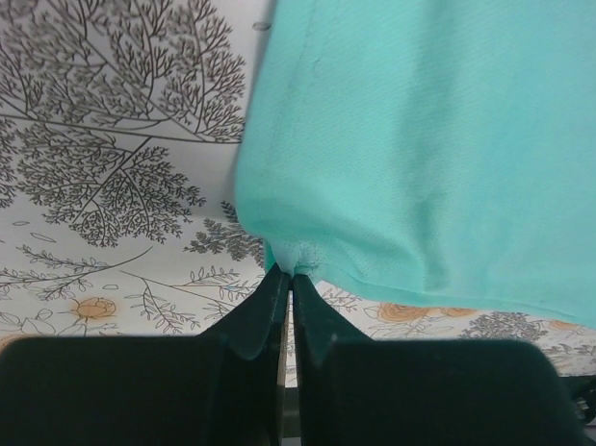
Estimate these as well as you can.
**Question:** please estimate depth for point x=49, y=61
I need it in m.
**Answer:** 0.10

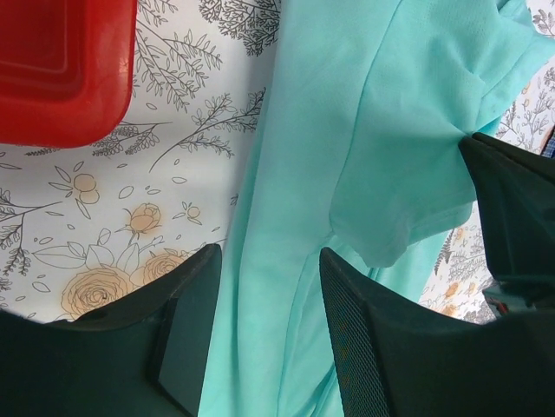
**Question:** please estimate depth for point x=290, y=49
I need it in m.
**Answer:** 0.19

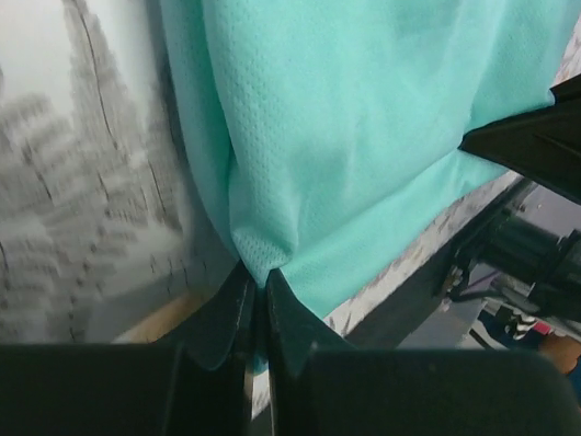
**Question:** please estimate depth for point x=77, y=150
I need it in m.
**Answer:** 0.09

